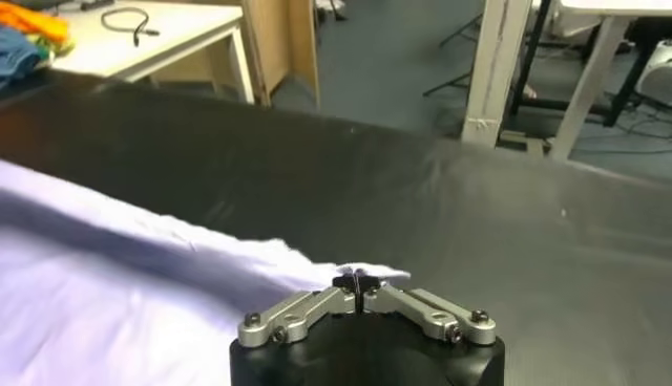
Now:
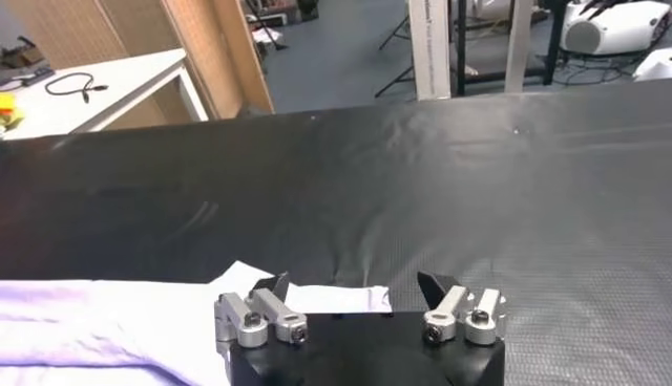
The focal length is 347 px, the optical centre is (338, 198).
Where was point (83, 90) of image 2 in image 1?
[135, 31]
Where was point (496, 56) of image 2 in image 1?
[561, 82]
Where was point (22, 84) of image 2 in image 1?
[81, 8]
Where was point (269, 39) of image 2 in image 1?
[330, 6]
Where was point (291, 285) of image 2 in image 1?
hidden
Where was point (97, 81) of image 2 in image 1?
[150, 24]
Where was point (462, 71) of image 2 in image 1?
[520, 90]
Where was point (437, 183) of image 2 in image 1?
[462, 250]
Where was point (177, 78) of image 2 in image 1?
[229, 37]
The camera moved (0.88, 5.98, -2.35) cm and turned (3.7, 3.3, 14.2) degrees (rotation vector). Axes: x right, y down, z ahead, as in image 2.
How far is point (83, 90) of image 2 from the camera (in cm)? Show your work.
Same point in image 1: (135, 31)
Lens distortion: small
Without the rotation = (135, 31) rotated by (-3.7, -3.3, -14.2) degrees = (80, 109)
Parallax in y = 109 − 90 = 19 px
Pixels from centre = 109 − 198 = -89 px
Depth = (focal length × move down − pixels from centre × move ahead) ÷ parallax = (347 × 5.98 − (-89) × (-2.35)) ÷ 19 = (2075.06 − 209.15) ÷ 19 = 1865.91 ÷ 19 = 98.2 cm
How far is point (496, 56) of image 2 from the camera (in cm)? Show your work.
Same point in image 1: (561, 82)
Lens distortion: small
Without the rotation = (561, 82) rotated by (-3.7, -3.3, -14.2) degrees = (499, 64)
Parallax in y = 64 − 56 = 8 px, too small to triangulate
Depth by eye ≈ 251.0 cm
